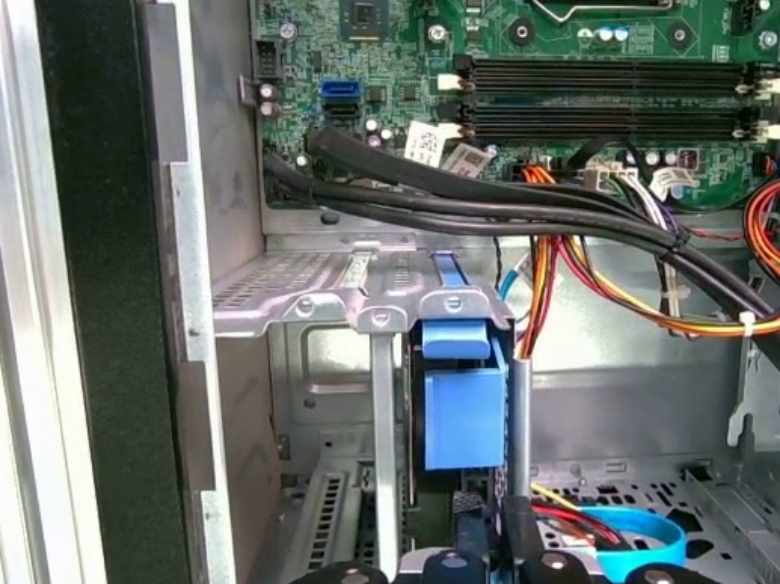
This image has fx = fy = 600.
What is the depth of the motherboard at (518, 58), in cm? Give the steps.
Real size ≈ 24.4 cm
Endpoints: (254, 58), (776, 58)
Apparent size = 776 - 254 = 522 px
Depth = focal length · real size / apparent size = 600 · 24.4 / 522 = 28.0 cm
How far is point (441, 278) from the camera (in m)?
0.184
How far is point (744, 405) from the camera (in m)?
0.270
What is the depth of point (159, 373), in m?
0.130
